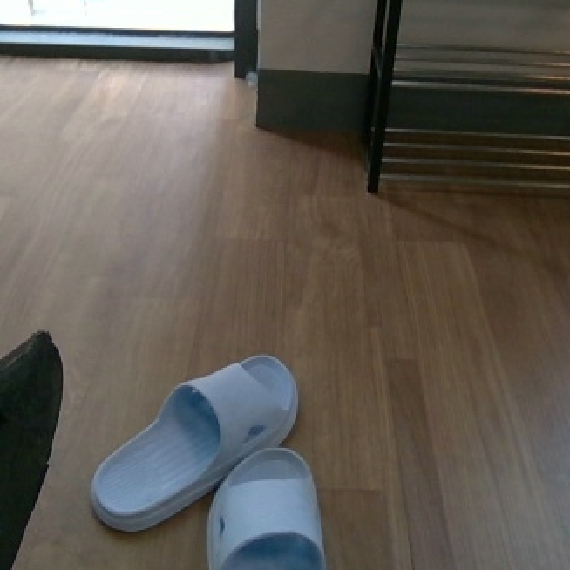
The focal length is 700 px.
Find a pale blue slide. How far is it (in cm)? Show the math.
Pixel: (234, 412)
Edge pixels: (93, 506), (290, 373)
Span in pixels = √((290 − 93)² + (506 − 373)²) = 238 px
True span ≈ 22.5 cm
Distance = focal length × true span / span in pixels = 700 × 22.5 / 238 = 66.2 cm
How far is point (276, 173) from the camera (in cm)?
115.1
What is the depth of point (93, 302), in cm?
85.7
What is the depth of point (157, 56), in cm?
155.7
